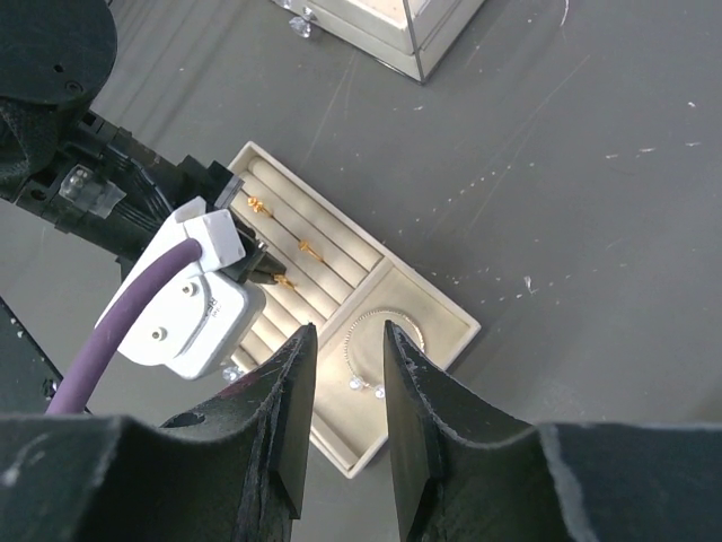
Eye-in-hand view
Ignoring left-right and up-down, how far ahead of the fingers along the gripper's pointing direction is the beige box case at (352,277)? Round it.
Close to 13 centimetres.
